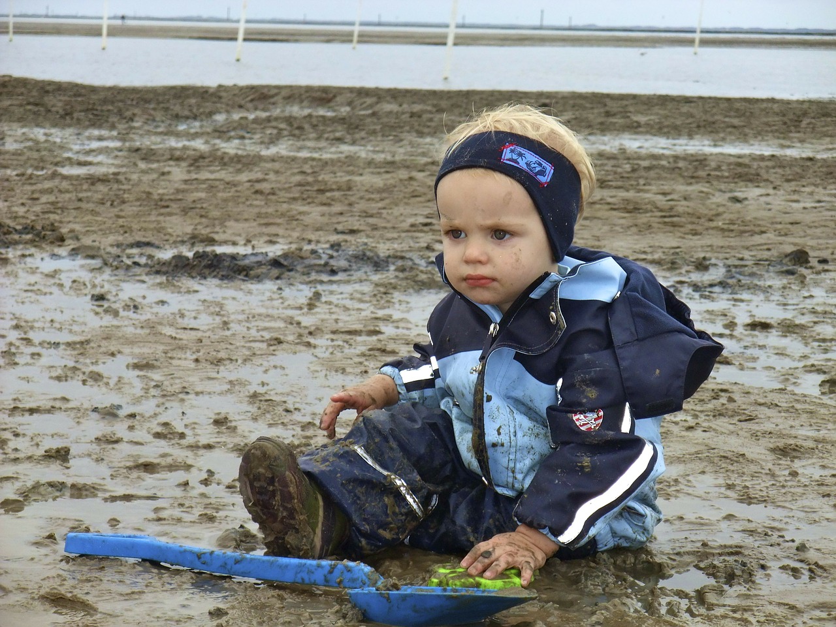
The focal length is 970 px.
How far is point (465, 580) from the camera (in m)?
2.102
